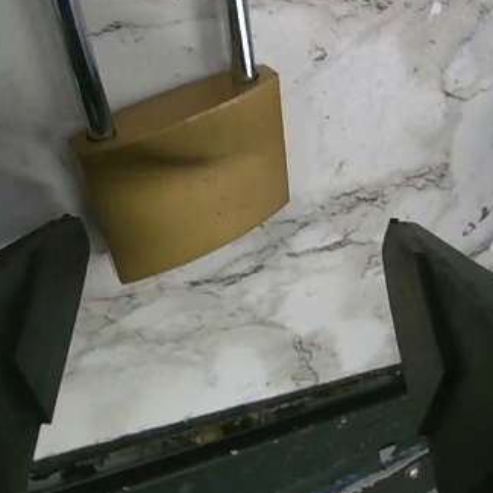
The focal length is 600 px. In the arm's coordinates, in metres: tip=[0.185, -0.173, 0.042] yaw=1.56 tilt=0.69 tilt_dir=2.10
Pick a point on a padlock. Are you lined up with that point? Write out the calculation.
Padlock: at (184, 167)
Where the gripper would land if it went straight down: (203, 205)
Error right in the picture: about -0.005 m
Error up in the picture: about 0.013 m
Picture right, in the arm's axes = (cos(yaw), sin(yaw)) = (cos(1.56), sin(1.56)) = (0.011, 1.000)
Picture up, in the arm's axes = (-sin(yaw), cos(yaw)) = (-1.000, 0.011)
Move = error right * picture right + error up * picture up = -0.005 * (0.011, 1.000) + 0.013 * (-1.000, 0.011) = (-0.013, -0.005) m
Target = tip + move = (0.185, -0.173) + (-0.013, -0.005) = (0.172, -0.178) m
Distance to move = sqrt((-0.013)^2 + (-0.005)^2) = 0.014 m
Lined up (within 0.02 m)? 0.014 < 0.02, so yes
